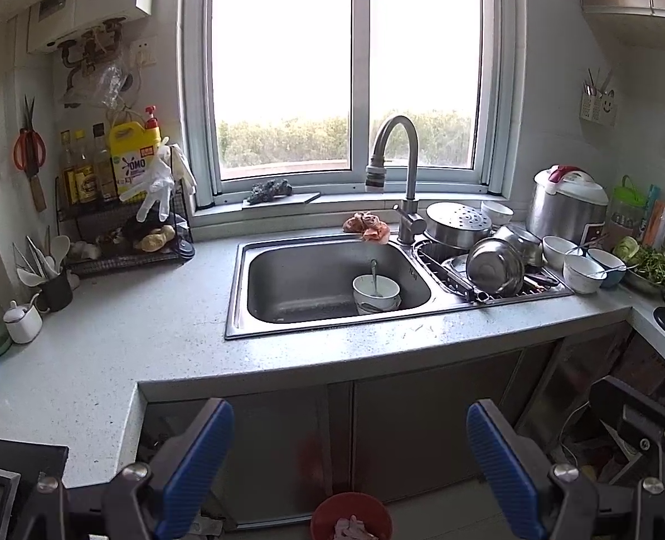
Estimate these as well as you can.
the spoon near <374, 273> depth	35.5 inches.
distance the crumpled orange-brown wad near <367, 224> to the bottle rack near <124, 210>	25.8 inches.
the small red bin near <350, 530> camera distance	30.0 inches.
